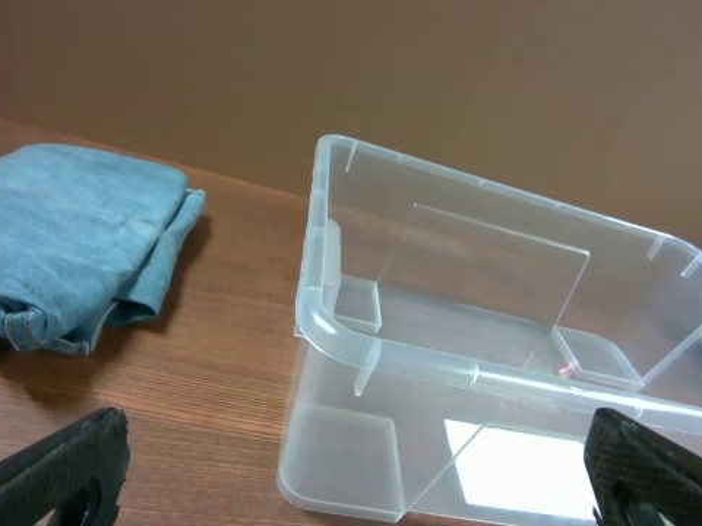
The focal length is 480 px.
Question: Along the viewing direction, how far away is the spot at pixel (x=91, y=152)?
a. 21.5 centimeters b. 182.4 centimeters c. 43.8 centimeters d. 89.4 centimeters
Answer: c. 43.8 centimeters

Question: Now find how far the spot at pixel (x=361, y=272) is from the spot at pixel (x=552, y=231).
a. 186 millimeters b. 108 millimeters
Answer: a. 186 millimeters

